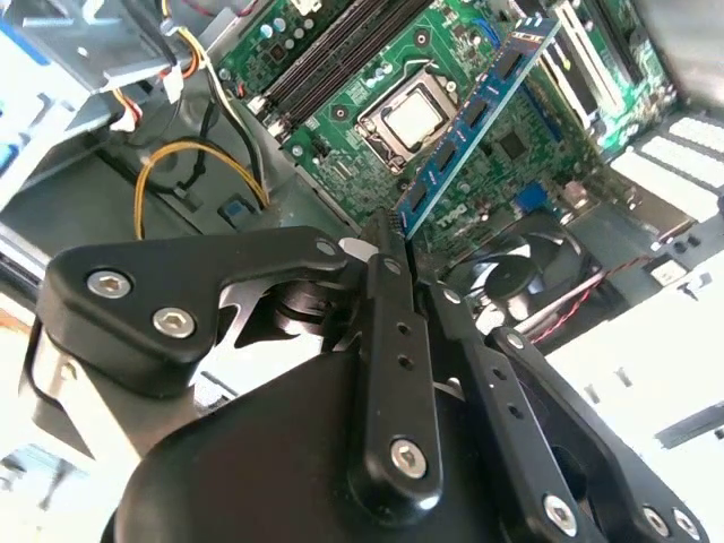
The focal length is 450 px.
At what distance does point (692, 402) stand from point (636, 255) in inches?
14.06

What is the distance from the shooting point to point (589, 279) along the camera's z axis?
0.770ft

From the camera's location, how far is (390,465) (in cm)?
6.2

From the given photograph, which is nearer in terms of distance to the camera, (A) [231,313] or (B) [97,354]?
(B) [97,354]

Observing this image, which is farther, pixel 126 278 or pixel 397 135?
pixel 397 135

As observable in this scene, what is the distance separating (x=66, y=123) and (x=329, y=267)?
150 millimetres

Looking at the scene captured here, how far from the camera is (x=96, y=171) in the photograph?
0.318 m

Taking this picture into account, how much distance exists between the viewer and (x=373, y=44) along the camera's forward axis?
0.986 feet

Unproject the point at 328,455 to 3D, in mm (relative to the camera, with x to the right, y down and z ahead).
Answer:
(-5, 29, 68)

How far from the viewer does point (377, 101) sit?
32.0 centimetres

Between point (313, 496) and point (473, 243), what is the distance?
1.118ft

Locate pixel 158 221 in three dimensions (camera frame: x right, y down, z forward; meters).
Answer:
(-0.156, -0.036, 0.345)

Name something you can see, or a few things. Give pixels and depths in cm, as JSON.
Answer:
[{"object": "CPU socket", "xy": [407, 113], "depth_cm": 32.3}]

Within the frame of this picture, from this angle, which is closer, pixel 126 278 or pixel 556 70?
pixel 126 278

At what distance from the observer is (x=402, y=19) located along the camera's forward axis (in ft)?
0.965

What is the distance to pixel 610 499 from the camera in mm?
83

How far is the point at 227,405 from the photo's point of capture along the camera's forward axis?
71 millimetres

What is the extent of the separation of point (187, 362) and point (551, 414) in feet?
0.263
